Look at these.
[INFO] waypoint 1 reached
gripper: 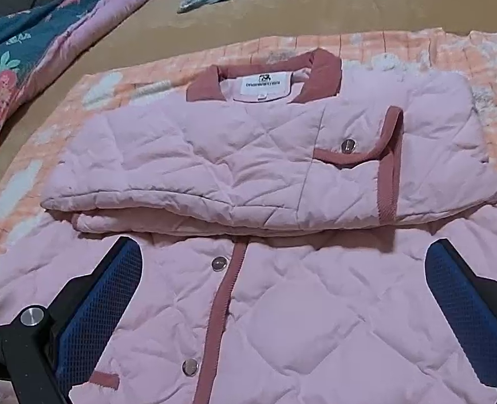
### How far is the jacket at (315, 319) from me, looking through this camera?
25.0 centimeters or so.

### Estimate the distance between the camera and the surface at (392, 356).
Its depth is about 21.2 centimeters.

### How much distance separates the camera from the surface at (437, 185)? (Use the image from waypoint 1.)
27.5 centimeters.

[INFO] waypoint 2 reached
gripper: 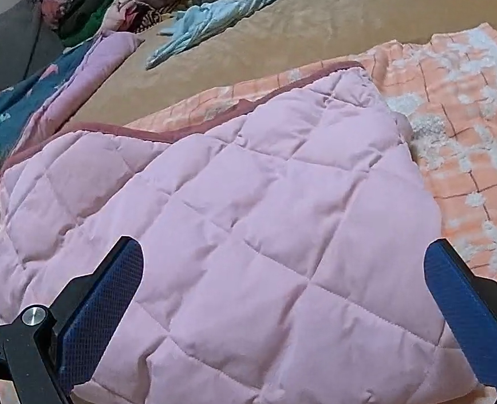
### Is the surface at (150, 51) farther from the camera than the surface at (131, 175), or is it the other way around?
The surface at (150, 51) is farther.

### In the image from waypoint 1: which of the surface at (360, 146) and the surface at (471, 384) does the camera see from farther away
The surface at (360, 146) is deeper.

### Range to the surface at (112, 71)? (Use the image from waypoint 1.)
The camera is 76.8 centimeters from the surface at (112, 71).

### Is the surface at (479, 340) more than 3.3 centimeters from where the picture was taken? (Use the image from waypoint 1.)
yes

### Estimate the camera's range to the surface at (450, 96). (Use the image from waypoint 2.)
It's about 34.5 centimeters away.

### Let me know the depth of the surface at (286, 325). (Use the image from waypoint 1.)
Estimated at 25.3 centimeters.

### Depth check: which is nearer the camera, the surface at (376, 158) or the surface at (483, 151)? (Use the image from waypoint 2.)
The closer one is the surface at (376, 158).

